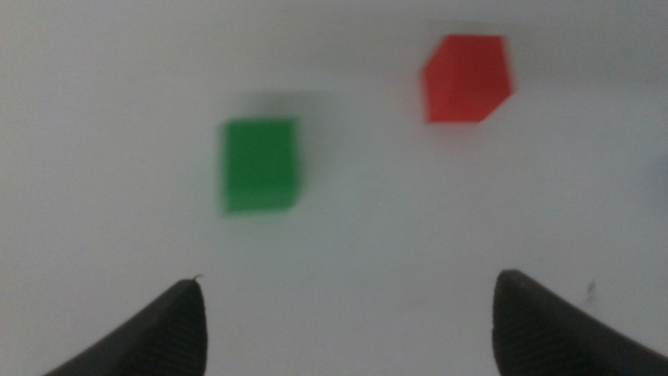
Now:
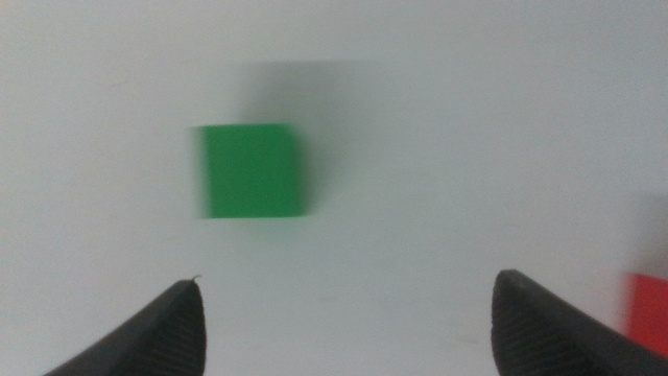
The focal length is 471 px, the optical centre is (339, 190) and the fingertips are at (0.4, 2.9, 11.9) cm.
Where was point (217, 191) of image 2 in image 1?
[234, 179]
